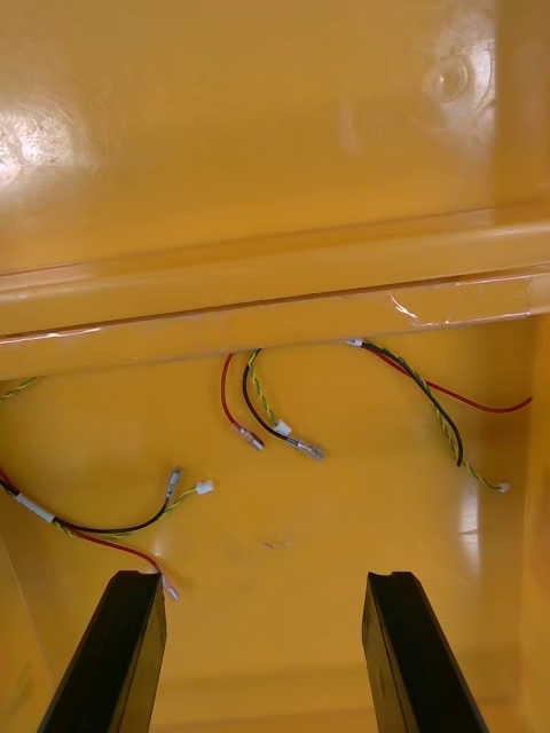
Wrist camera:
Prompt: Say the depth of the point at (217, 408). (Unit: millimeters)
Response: 234 mm

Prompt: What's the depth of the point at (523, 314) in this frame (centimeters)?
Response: 15.7 cm

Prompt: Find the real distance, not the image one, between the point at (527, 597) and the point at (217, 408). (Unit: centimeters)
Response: 21.8 cm

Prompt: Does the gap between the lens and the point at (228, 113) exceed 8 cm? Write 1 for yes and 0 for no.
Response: 1

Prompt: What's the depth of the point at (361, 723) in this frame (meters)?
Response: 0.292 m

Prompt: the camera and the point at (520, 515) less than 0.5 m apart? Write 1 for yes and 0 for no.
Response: 1

